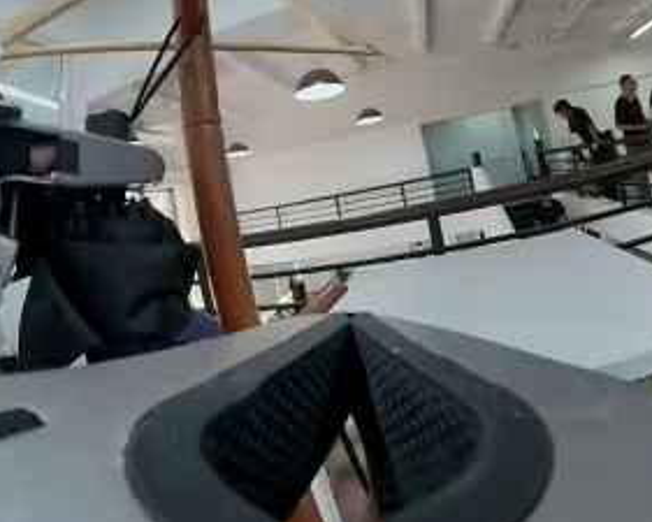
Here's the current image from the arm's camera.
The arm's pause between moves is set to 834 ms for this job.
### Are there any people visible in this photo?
Yes, in the background

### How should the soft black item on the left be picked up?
Gently, by gripping a fold of it

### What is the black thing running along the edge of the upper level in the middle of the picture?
A metal railing

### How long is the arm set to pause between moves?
The arm is set to pause for 834 ms between moves.

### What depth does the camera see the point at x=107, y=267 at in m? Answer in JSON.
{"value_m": 0.21}

